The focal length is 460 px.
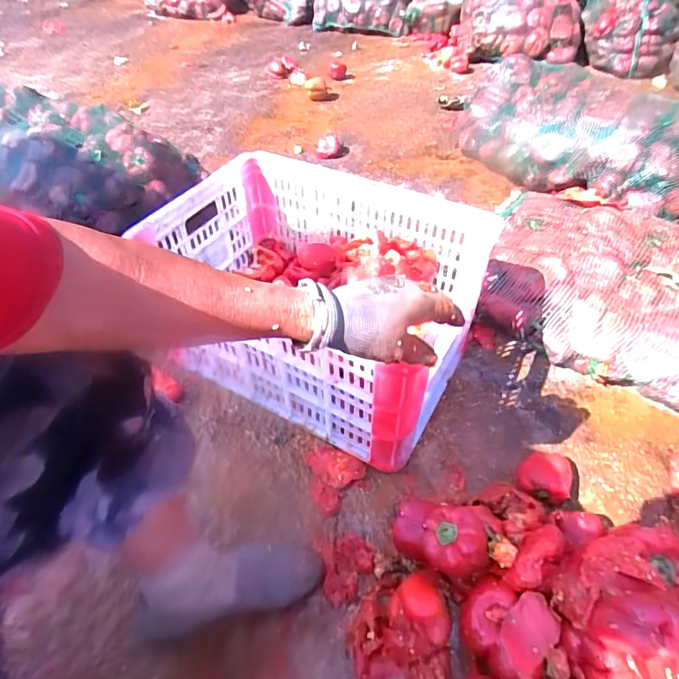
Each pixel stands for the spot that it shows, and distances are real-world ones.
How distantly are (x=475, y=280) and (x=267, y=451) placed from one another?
469mm

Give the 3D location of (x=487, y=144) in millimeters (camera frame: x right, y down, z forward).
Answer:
(443, -585, 1367)

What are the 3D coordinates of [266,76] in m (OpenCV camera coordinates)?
(-0.330, -1.181, 2.007)

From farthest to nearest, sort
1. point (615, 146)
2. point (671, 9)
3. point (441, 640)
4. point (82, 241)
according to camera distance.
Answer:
1. point (671, 9)
2. point (615, 146)
3. point (441, 640)
4. point (82, 241)

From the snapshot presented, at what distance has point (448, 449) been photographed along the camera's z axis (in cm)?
81.4

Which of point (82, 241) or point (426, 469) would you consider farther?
point (426, 469)

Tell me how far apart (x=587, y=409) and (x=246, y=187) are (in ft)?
2.596

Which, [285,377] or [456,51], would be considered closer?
[285,377]

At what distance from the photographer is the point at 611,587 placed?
527mm

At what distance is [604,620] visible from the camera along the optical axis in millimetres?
510

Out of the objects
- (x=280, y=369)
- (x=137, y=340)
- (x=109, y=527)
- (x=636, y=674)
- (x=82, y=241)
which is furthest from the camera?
(x=280, y=369)

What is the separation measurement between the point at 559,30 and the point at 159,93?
5.621 ft

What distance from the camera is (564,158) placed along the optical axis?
3.958 feet

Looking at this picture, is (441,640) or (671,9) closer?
(441,640)

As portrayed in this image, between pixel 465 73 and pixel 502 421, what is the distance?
5.795ft

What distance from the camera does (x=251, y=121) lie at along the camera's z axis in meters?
1.728

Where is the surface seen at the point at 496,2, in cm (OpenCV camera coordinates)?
(65.3, -139.9, 185.6)

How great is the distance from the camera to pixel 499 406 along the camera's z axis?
875 millimetres

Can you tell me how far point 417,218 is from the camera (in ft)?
2.720

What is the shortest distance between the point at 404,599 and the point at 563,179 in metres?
1.091

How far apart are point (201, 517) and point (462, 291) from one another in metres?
0.566

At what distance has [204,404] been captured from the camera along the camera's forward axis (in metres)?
0.869

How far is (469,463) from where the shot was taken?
31.40 inches
